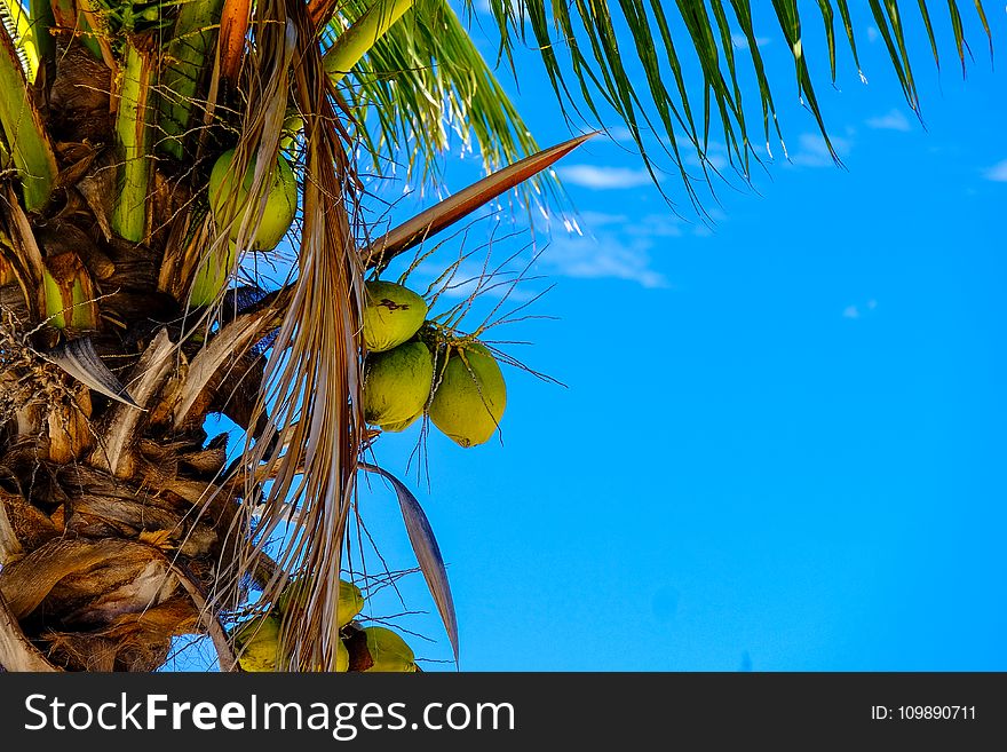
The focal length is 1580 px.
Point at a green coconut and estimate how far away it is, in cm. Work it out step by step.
Location: (469, 395)
Endpoints: (465, 446), (474, 342)
Span in pixels = sqrt((474 - 465)^2 + (446 - 342)^2) = 104 px
Actual span: about 24.5 cm
Distance from the camera = focal length * actual span / span in pixels = 1580 * 24.5 / 104 = 372.2 cm
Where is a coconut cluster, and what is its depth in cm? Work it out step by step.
Location: (347, 649)
Endpoints: (237, 628), (411, 649)
Span in pixels = sqrt((411 - 237)^2 + (649 - 628)^2) = 175 px
Actual span: about 40.4 cm
Distance from the camera = focal length * actual span / span in pixels = 1580 * 40.4 / 175 = 364.8 cm
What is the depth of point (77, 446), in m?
3.531
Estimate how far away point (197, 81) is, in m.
3.542
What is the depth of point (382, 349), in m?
3.557
